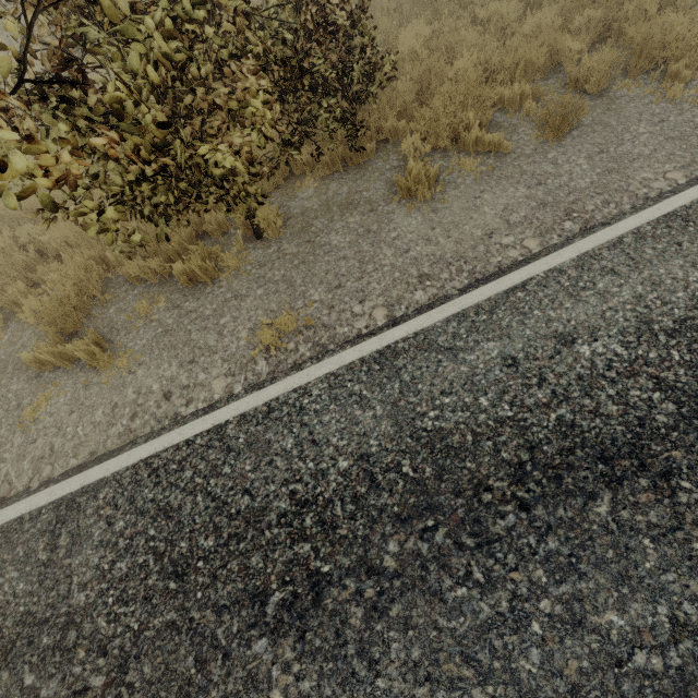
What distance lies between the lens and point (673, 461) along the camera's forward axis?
255 centimetres

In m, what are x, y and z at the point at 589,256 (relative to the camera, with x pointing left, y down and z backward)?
(-2.54, -0.97, -3.69)

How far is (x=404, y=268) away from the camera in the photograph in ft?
14.2

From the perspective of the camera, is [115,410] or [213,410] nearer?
[213,410]

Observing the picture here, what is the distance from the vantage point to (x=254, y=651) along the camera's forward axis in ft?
8.06

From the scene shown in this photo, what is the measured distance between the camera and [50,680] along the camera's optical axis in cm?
262

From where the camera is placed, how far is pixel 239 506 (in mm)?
3023

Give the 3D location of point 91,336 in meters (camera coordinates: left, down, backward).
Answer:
(3.23, -0.16, -4.38)

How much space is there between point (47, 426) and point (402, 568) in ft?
14.2

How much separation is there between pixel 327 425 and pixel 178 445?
155 centimetres

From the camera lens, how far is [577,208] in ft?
14.0

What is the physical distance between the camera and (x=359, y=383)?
3.44 m

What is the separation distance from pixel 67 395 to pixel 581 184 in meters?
6.99

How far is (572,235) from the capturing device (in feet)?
13.2

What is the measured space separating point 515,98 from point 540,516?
19.7 ft

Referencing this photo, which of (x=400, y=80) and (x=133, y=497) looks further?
(x=400, y=80)

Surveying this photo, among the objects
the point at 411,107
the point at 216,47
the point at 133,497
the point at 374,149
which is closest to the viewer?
the point at 216,47

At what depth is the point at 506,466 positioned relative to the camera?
2.76m

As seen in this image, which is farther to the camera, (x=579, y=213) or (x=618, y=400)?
(x=579, y=213)

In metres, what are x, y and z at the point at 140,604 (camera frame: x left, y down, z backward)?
(1.66, 2.03, -2.77)

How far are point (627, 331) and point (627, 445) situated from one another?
43.1 inches

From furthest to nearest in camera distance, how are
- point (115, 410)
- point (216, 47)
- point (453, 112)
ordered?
1. point (453, 112)
2. point (115, 410)
3. point (216, 47)

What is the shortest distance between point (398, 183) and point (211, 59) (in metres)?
2.71
